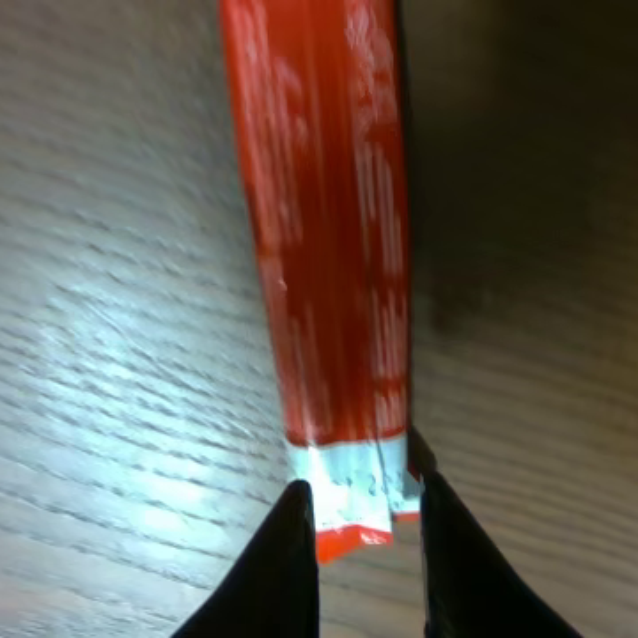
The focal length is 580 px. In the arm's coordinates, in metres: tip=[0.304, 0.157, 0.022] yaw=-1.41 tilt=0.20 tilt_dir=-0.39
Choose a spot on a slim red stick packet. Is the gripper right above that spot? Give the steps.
Slim red stick packet: pixel (309, 46)
Spot straight below the gripper: (340, 460)
Offset right in the image ≈ -0.005 m
Offset up in the image ≈ 0.078 m
Image right, in the arm's axes = (cos(yaw), sin(yaw)) = (cos(-1.41), sin(-1.41)) = (0.160, -0.987)
Image up, in the arm's axes = (-sin(yaw), cos(yaw)) = (0.987, 0.160)
Move = offset right × image right + offset up × image up = -0.005 × (0.160, -0.987) + 0.078 × (0.987, 0.160) = (0.076, 0.017) m
Goal = tip + move = (0.304, 0.157) + (0.076, 0.017) = (0.380, 0.174) m
Length of the move = √(0.076² + 0.017²) = 0.078 m
Lined up (within 0.02 m)? 0.078 ≥ 0.02, so no
